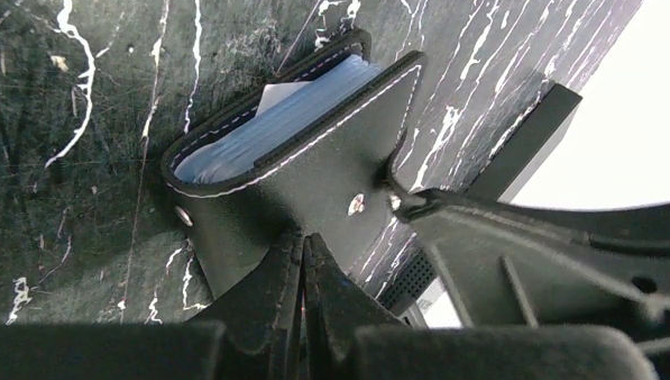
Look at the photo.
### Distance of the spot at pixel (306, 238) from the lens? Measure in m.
0.135 meters.

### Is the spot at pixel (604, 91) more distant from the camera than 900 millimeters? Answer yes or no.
No.

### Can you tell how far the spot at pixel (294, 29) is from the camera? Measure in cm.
12.2 centimeters.

